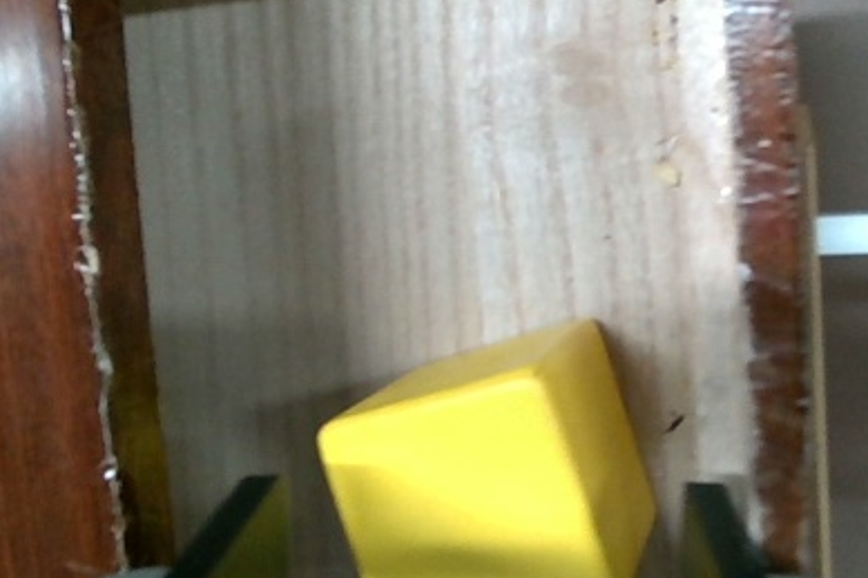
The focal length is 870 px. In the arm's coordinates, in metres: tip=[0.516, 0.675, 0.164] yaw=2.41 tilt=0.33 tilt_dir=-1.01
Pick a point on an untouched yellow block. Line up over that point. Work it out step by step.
Untouched yellow block: pixel (487, 478)
Spot straight below the gripper: (493, 518)
Gap right in the image ≈ 0.003 m
Gap up in the image ≈ 0.011 m
Image right, in the arm's axes = (cos(yaw), sin(yaw)) = (cos(2.41), sin(2.41)) = (-0.744, 0.668)
Image up, in the arm's axes = (-sin(yaw), cos(yaw)) = (-0.668, -0.744)
Move = gap right × image right + gap up × image up = 0.003 × (-0.744, 0.668) + 0.011 × (-0.668, -0.744) = (-0.010, -0.006) m
Target = tip + move = (0.516, 0.675) + (-0.010, -0.006) = (0.506, 0.669) m
Length of the move = √((-0.010)² + (-0.006)²) = 0.012 m
Lined up before moving (within 0.02 m)? 0.012 < 0.02, so yes
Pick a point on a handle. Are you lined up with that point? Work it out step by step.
Handle: pixel (860, 233)
Spot straight below the gripper: (493, 518)
Gap right in the image ≈ 0.067 m
Gap up in the image ≈ 0.053 m
Image right, in the arm's axes = (cos(yaw), sin(yaw)) = (cos(2.41), sin(2.41)) = (-0.744, 0.668)
Image up, in the arm's axes = (-sin(yaw), cos(yaw)) = (-0.668, -0.744)
Move = gap right × image right + gap up × image up = 0.067 × (-0.744, 0.668) + 0.053 × (-0.668, -0.744) = (-0.085, 0.005) m
Target = tip + move = (0.516, 0.675) + (-0.085, 0.005) = (0.431, 0.680) m
Length of the move = √((-0.085)² + 0.005²) = 0.085 m
Lined up (within 0.02 m)? 0.085 ≥ 0.02, so no
